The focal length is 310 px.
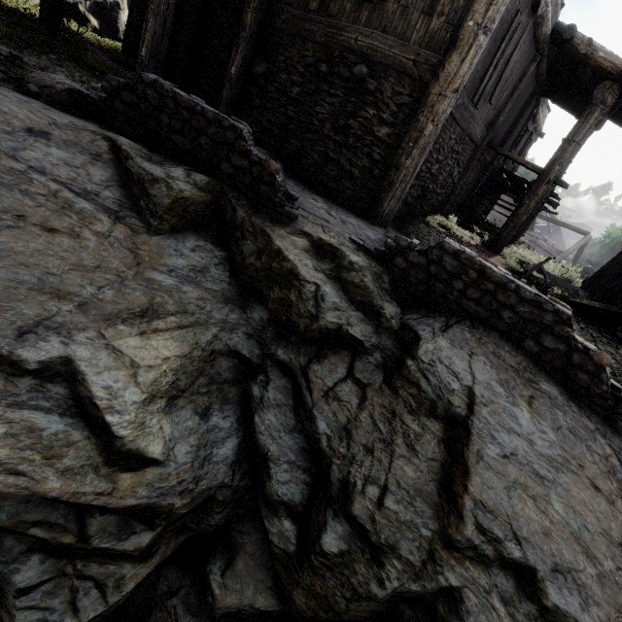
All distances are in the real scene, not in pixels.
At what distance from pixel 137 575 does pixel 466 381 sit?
4240mm

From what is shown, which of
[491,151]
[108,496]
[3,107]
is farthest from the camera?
[491,151]

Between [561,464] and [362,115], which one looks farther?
[362,115]

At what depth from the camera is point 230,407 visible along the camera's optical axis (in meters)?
4.07

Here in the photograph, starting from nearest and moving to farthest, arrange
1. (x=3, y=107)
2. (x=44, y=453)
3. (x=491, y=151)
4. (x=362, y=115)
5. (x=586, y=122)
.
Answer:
(x=44, y=453) → (x=3, y=107) → (x=362, y=115) → (x=586, y=122) → (x=491, y=151)

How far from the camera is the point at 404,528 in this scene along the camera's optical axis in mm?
3092

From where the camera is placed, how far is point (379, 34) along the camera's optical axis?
582cm

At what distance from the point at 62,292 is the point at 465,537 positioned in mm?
4364

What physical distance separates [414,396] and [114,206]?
4.23m

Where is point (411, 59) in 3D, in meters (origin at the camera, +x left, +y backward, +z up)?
(-1.81, -5.61, 4.53)

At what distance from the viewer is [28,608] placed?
2.83 metres

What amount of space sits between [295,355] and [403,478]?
1.93m

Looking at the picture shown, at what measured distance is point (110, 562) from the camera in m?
3.15

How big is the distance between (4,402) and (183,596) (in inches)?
128

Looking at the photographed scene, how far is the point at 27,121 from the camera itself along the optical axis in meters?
3.29

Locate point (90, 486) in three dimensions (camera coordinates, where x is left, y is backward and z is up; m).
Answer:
(1.91, -2.71, -1.53)

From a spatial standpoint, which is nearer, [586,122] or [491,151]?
[586,122]

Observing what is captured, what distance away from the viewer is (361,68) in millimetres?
6039

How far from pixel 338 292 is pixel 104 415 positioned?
2934 mm

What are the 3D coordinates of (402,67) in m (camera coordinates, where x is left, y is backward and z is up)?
(-1.69, -5.71, 4.47)

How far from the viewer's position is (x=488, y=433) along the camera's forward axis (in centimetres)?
342

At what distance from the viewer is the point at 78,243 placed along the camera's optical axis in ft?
10.3

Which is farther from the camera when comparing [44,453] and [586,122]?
[586,122]
